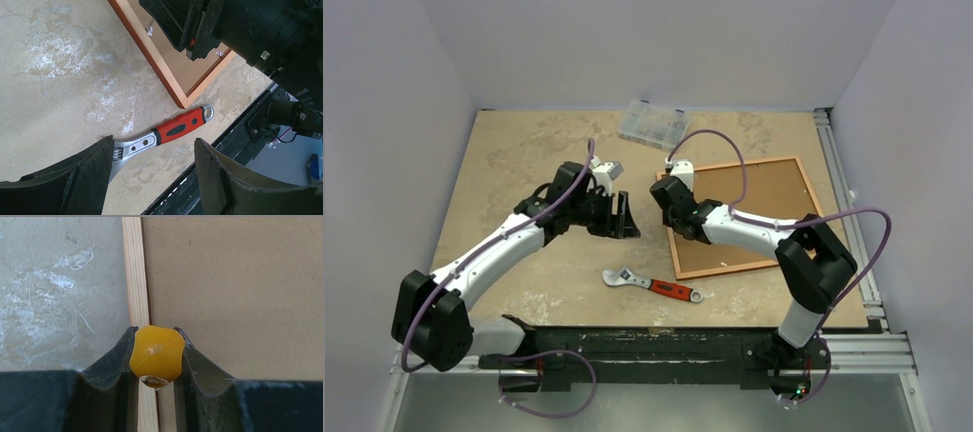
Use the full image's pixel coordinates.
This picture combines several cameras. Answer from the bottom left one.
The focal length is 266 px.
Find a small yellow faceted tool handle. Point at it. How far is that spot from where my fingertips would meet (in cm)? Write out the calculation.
Where the fingertips would meet: pixel (158, 336), depth ≈ 14.8 cm
Small yellow faceted tool handle: pixel (156, 351), depth ≈ 9.8 cm
Forward = object depth - fingertip depth = 9.8 - 14.8 = -5.0 cm
Right of the fingertips ≈ 0.0 cm
Down from the fingertips ≈ -0.3 cm
Straight-line distance = sqrt(forward^2 + right^2 + down^2) = sqrt((-5.0)^2 + 0.0^2 + (-0.3)^2) = 5.0 cm
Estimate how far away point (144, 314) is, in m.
0.204
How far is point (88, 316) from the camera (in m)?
0.207
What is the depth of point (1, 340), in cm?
20.8
